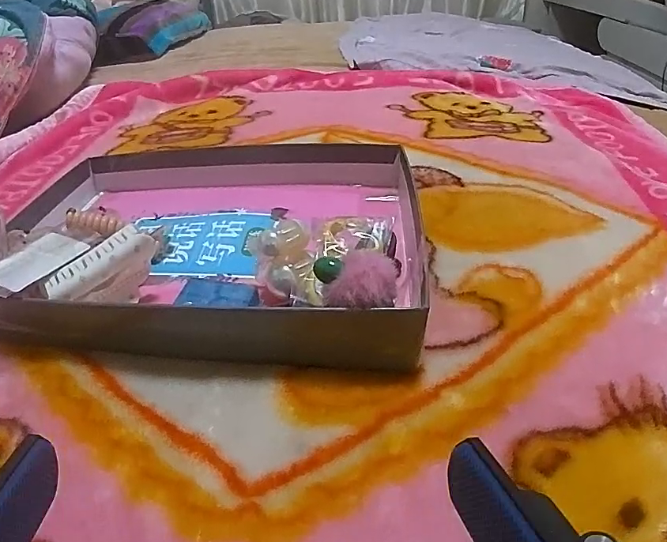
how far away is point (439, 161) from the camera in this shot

About 18.6 in.

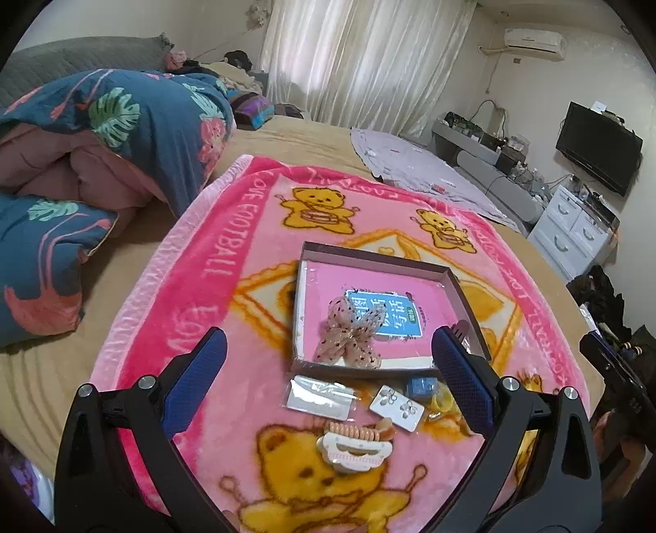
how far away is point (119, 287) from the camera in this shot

About 12.2 in.

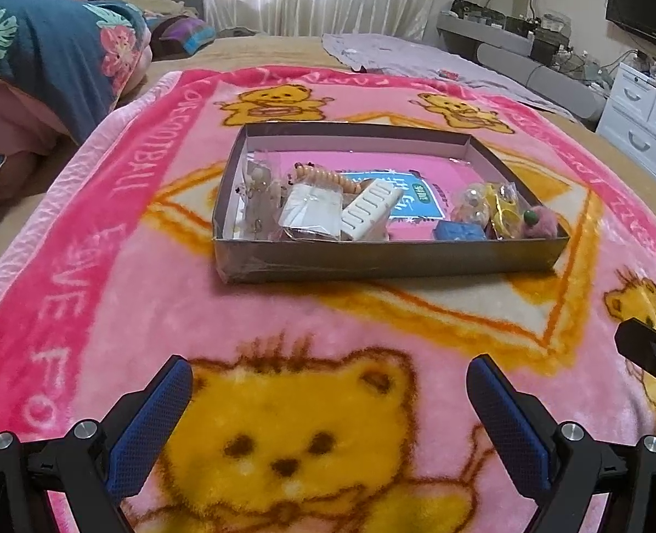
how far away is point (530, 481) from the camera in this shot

About 2.3 in.

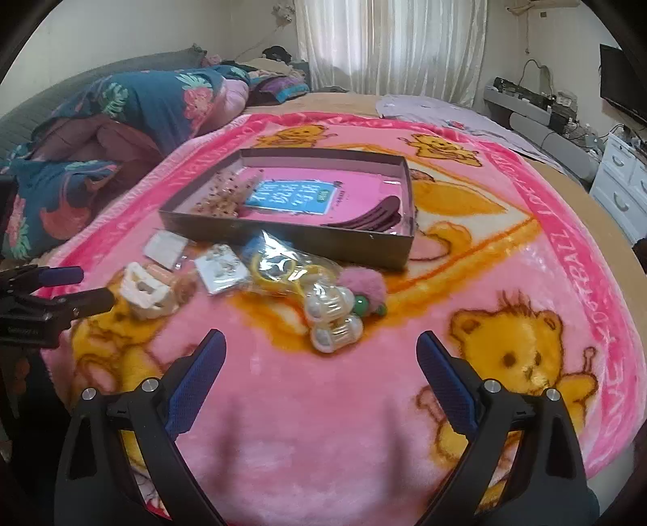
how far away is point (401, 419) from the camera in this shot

About 5.2 in.

